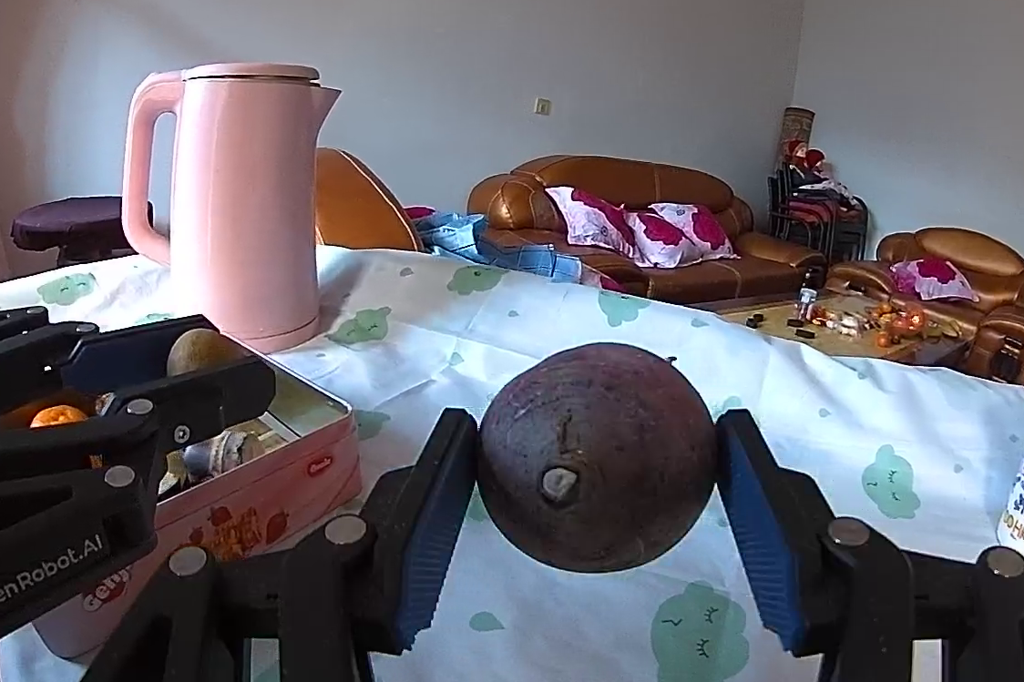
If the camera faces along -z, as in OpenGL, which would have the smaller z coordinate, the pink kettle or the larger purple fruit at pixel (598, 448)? The pink kettle.
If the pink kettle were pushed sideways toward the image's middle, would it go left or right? Right.
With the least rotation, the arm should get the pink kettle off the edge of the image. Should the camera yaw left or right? Right.
